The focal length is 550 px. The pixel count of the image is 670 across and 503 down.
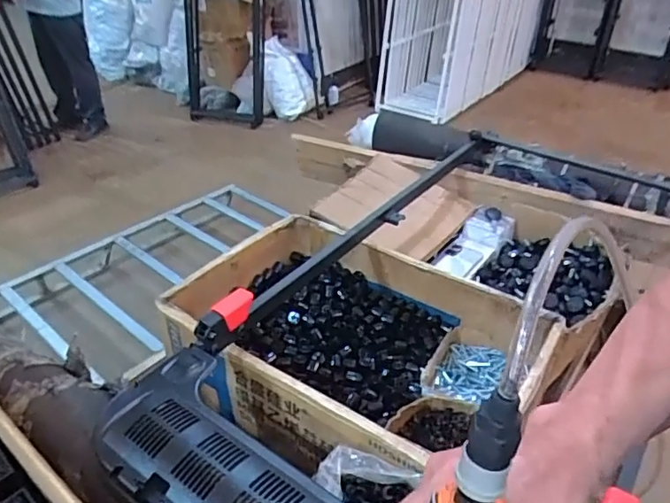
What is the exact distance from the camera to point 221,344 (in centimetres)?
70.1

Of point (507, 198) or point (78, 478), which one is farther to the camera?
point (507, 198)

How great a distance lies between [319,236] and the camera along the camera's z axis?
41.54 inches

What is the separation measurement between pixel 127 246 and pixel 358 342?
1.774m

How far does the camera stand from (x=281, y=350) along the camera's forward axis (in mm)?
915

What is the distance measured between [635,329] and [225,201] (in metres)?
2.605

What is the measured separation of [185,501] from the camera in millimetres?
496

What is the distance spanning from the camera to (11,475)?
527 mm

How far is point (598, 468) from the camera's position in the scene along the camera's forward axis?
33.3 cm

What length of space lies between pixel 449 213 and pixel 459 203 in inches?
1.69

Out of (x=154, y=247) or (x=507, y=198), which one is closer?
(x=507, y=198)

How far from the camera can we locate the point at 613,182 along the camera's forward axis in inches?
43.65

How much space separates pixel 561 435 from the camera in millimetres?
351

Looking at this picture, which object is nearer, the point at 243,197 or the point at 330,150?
the point at 330,150

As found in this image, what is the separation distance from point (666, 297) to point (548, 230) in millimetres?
754

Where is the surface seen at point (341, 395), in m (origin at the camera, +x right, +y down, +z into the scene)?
(0.010, 0.225, 0.855)

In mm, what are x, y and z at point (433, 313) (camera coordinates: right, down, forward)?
(169, 107, 940)

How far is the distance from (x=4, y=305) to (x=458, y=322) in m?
1.855

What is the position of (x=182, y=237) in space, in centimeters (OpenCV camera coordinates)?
(-73.9, -6.7, 265.4)

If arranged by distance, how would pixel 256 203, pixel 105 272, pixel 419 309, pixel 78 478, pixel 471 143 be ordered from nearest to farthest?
pixel 78 478 → pixel 419 309 → pixel 471 143 → pixel 105 272 → pixel 256 203

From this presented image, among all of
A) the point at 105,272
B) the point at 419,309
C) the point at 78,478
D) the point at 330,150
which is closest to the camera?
the point at 78,478

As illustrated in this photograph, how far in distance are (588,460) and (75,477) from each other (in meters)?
0.517

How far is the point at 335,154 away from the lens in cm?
137.6
